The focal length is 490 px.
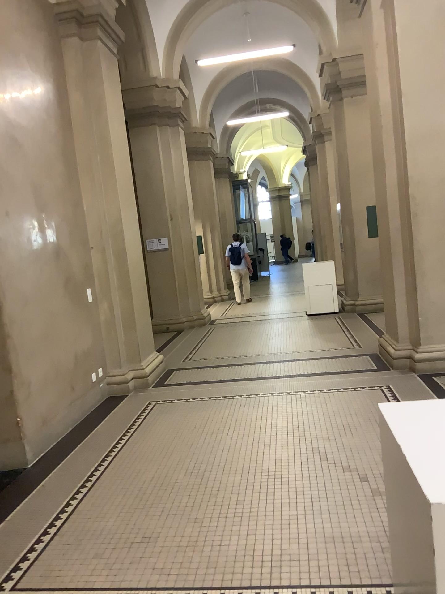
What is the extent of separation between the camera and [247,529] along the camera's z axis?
105 inches

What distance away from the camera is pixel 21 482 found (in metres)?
3.56

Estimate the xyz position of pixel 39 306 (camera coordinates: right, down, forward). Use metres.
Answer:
(-1.58, 0.14, 4.28)

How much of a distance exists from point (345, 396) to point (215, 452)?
1.50 metres

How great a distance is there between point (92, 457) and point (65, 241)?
2156mm

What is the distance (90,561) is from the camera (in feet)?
8.35

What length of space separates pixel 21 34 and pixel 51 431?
3485 mm

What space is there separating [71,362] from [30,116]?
91.0 inches

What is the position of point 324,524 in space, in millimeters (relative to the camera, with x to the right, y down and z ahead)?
(547, 1241, 2619)

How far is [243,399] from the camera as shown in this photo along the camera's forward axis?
4867mm

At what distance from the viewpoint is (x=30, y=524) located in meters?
2.95

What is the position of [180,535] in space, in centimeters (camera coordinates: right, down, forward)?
(-22, 133, 267)

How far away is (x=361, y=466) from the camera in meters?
3.21

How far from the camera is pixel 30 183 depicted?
4.29 m

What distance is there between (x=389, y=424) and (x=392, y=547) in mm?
433

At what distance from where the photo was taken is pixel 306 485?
306 centimetres

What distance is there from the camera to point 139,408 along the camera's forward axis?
194 inches
